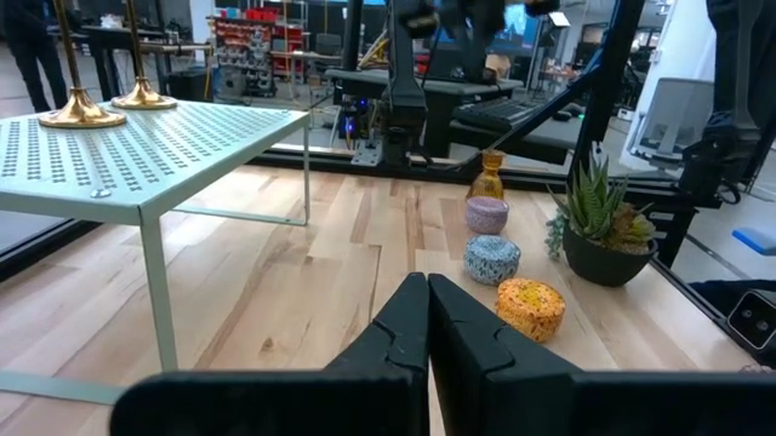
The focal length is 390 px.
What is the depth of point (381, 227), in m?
0.57
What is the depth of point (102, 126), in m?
0.37
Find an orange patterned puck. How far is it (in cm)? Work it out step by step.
Pixel: (529, 303)
Edge pixels: (499, 288), (559, 324)
Apparent size = √((559 − 499)² + (324 − 288)²) = 70 px
Actual size ≈ 6.1 cm
Distance = focal length × actual size ÷ apparent size = 390 × 6.1 ÷ 70 = 34.0 cm
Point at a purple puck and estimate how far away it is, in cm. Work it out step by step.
Pixel: (486, 210)
Edge pixels: (466, 213), (507, 217)
Apparent size = √((507 − 466)² + (217 − 213)²) = 41 px
Actual size ≈ 5.9 cm
Distance = focal length × actual size ÷ apparent size = 390 × 5.9 ÷ 41 = 56.1 cm
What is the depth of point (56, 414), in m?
0.28
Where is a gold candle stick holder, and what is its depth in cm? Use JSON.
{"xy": [81, 115], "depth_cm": 37.5}
